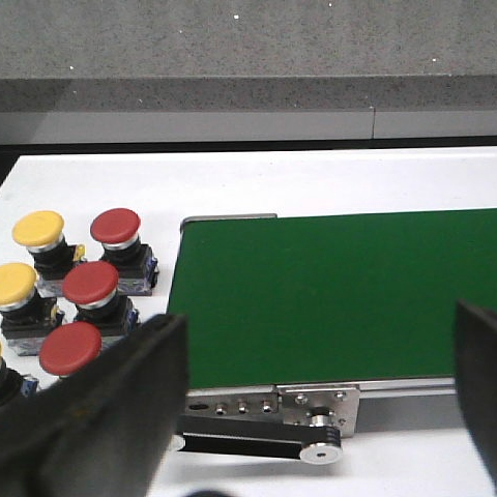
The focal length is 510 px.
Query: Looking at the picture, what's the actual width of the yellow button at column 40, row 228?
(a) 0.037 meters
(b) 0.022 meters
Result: a
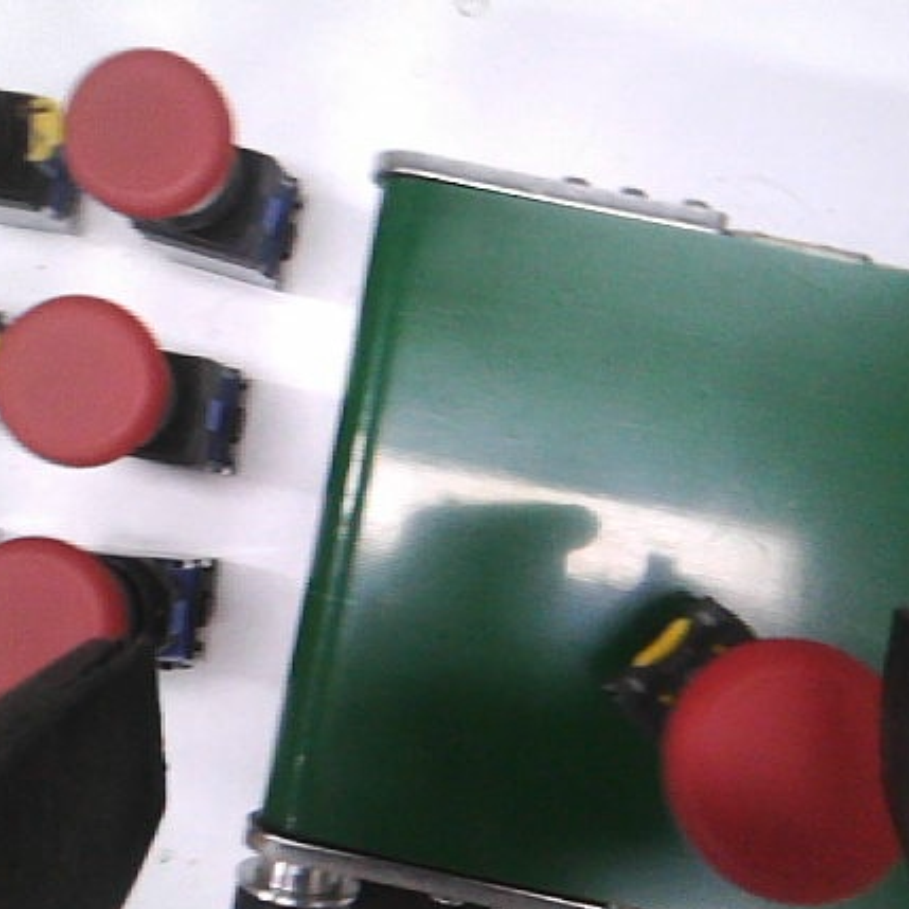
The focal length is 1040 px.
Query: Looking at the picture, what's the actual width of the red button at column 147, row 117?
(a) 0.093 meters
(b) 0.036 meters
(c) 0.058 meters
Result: b
